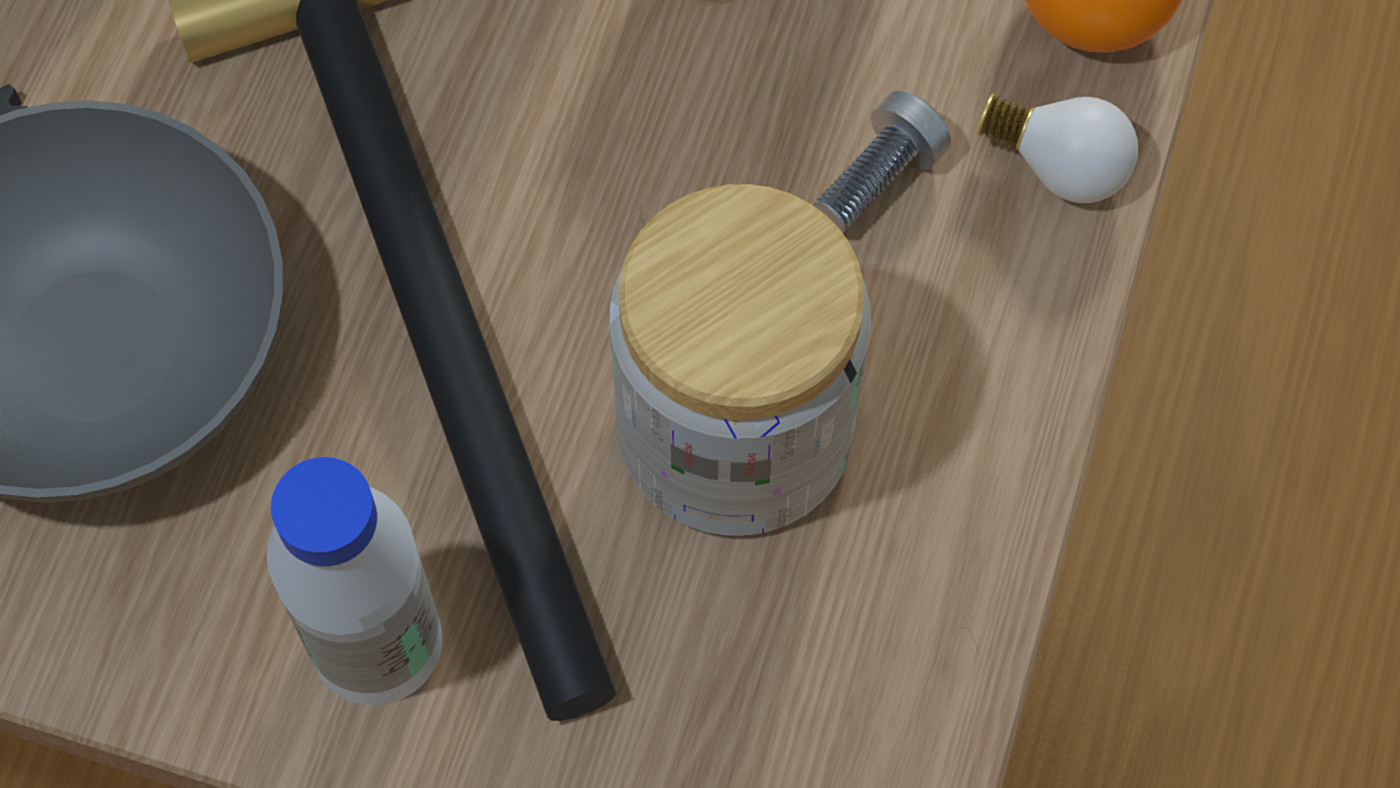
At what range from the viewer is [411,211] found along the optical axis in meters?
0.887

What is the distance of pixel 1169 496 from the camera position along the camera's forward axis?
1822mm

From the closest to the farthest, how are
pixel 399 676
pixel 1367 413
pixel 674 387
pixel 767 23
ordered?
pixel 674 387 < pixel 399 676 < pixel 767 23 < pixel 1367 413

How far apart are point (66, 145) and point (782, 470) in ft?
0.962

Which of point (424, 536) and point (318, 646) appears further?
point (424, 536)

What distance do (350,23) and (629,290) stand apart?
0.211 m

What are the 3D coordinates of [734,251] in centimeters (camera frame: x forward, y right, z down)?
(77.8, 1.1, -4.5)

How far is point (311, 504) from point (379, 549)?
0.030m

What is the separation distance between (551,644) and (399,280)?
149 millimetres

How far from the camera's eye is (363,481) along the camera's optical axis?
72.6 centimetres

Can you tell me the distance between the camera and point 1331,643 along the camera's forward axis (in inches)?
70.01

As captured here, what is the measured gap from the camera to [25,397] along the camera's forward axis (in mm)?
881

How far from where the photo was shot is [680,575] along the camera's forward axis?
2.821 ft

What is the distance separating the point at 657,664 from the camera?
84.7 cm

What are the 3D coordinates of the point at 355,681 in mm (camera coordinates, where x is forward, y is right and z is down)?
(815, -115, 96)

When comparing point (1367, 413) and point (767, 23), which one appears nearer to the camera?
point (767, 23)

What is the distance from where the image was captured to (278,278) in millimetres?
849
